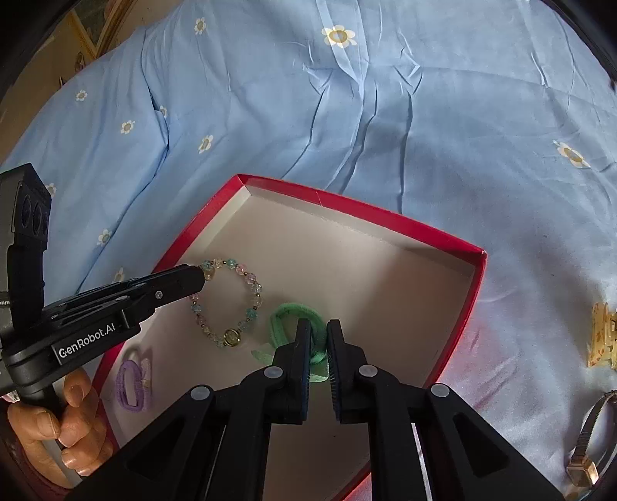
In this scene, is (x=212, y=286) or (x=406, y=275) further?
(x=212, y=286)

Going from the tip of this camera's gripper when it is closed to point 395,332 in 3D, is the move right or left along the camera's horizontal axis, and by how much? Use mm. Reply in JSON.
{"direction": "right", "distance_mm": 43}

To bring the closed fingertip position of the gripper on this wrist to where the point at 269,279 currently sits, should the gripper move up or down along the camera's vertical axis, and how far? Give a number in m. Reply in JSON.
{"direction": "up", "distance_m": 0.026}

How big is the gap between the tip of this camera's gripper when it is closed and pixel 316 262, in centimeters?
4.8

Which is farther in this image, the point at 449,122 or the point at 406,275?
the point at 449,122

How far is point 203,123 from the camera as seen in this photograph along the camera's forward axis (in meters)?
0.416

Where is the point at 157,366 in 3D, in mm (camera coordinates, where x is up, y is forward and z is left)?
(-87, 156, 132)

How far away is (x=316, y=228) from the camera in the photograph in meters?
0.173

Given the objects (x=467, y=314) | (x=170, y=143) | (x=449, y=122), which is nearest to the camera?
(x=467, y=314)

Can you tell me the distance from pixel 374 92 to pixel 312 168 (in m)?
0.146

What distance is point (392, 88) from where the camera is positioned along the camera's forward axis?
0.234 meters

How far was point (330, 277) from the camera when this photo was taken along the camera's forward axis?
15.1cm

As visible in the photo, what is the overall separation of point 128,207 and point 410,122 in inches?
24.71

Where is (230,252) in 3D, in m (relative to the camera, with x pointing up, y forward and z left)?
(0.010, 0.192, 0.071)

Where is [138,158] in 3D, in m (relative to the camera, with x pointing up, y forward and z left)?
(0.285, 0.461, 0.472)

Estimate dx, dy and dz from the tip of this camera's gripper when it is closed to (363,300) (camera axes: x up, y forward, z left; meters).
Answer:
(0.015, 0.007, -0.028)

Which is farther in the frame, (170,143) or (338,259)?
(170,143)

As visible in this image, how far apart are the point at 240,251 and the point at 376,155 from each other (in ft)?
0.527

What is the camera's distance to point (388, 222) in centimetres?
13.5

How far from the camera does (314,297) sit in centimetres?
14.7

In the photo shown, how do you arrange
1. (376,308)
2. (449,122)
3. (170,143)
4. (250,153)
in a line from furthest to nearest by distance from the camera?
(170,143), (250,153), (449,122), (376,308)

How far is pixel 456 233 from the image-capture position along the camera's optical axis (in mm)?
143

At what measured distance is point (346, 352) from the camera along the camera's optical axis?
9.4 centimetres

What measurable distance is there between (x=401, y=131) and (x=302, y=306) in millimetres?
198

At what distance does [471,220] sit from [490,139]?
0.106 metres

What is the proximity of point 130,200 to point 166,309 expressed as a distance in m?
0.479

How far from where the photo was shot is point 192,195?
0.317 metres
